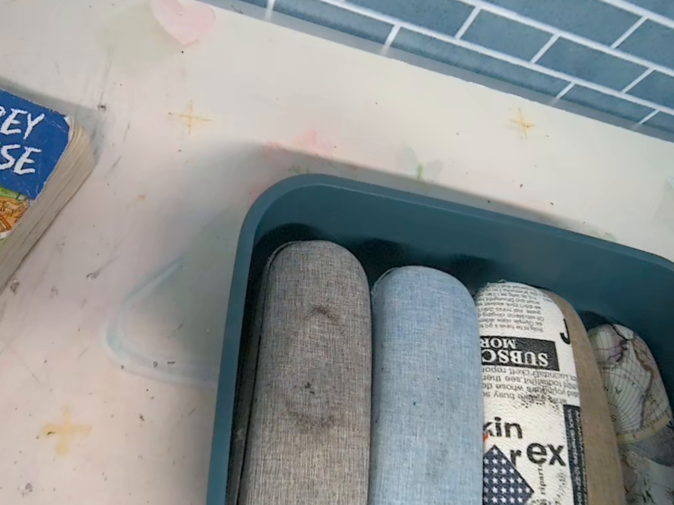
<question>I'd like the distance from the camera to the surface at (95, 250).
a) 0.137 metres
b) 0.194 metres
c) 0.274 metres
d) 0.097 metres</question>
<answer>c</answer>
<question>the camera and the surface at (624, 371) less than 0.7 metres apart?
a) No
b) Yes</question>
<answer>b</answer>
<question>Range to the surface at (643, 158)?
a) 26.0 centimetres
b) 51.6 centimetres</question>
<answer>b</answer>
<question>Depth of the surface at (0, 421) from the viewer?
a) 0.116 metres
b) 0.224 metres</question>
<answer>b</answer>
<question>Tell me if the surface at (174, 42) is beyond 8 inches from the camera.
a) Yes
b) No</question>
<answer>a</answer>
